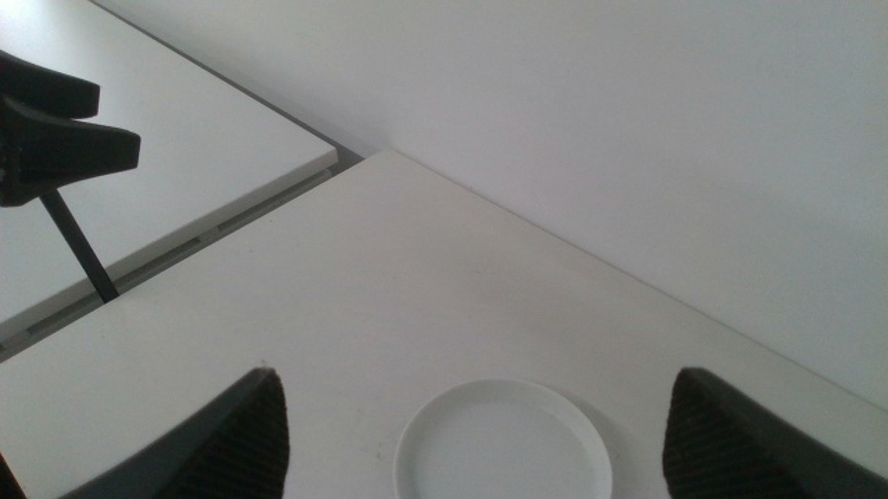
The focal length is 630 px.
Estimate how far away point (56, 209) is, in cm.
64.0
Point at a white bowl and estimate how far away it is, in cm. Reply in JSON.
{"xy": [502, 442], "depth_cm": 57.5}
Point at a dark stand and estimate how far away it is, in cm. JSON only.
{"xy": [81, 247], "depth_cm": 67.7}
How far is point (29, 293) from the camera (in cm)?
73.1
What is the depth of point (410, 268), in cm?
75.1
